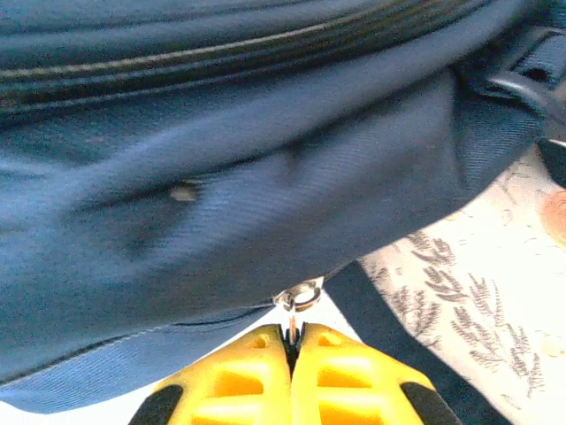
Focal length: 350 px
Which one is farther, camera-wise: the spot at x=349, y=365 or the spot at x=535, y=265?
It's the spot at x=535, y=265.
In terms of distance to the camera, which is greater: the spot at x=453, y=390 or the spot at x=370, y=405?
The spot at x=453, y=390 is farther.
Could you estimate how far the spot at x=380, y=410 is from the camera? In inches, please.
About 2.4 inches from the camera.
